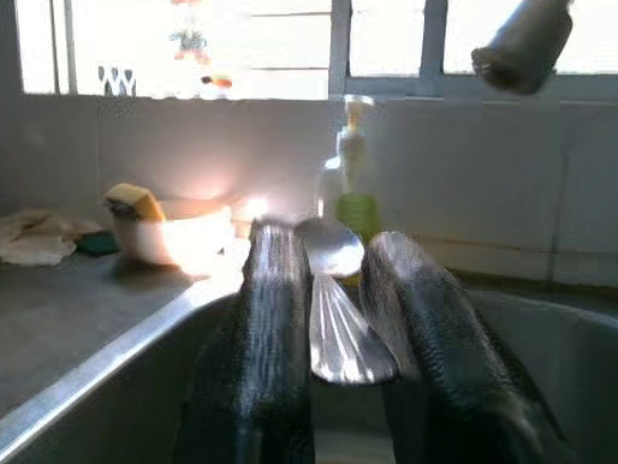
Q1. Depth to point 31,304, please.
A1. Close to 43.3cm.

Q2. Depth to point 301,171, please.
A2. Close to 58.1cm.

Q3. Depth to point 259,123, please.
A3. Close to 58.8cm.

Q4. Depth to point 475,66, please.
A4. Close to 29.9cm.

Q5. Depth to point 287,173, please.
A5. Close to 58.7cm.

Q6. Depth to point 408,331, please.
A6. Close to 7.2cm.

